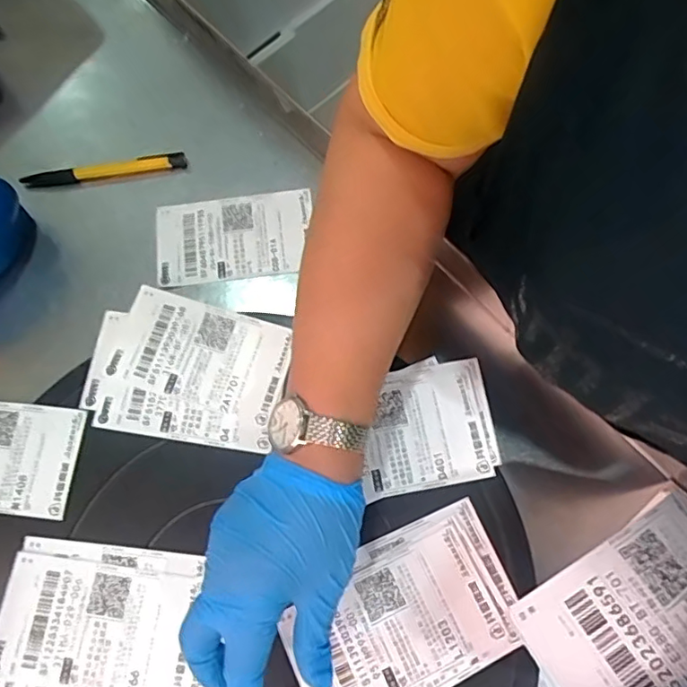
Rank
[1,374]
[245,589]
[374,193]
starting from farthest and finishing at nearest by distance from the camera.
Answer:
[1,374] > [374,193] > [245,589]

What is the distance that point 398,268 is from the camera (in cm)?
32.0

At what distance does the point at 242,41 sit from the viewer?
3.690 feet

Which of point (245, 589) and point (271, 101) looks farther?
point (271, 101)

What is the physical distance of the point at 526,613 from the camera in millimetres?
223

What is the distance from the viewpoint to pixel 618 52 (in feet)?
0.59

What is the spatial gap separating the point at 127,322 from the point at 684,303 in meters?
0.37

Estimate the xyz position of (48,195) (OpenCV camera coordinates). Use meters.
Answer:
(-0.262, -0.131, 0.498)

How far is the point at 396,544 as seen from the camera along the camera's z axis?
0.37 meters

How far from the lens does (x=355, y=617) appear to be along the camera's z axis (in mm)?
359

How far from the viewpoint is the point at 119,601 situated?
370 millimetres

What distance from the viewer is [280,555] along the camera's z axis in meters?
0.28

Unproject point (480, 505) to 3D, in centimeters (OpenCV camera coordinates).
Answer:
(9.2, 10.9, 37.7)

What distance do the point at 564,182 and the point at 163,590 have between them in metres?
0.34

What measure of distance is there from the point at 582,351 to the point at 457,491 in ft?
0.53

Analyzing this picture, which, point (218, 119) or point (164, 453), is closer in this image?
point (164, 453)

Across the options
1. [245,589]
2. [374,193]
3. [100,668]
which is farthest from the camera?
[100,668]

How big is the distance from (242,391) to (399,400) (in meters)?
0.11

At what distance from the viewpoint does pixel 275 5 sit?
43.97 inches

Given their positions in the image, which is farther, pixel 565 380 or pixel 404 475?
pixel 404 475

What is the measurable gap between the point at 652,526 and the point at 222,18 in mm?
1095

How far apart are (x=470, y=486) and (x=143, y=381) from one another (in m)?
0.24

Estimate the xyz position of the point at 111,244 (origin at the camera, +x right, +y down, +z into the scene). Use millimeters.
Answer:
(-203, -87, 491)
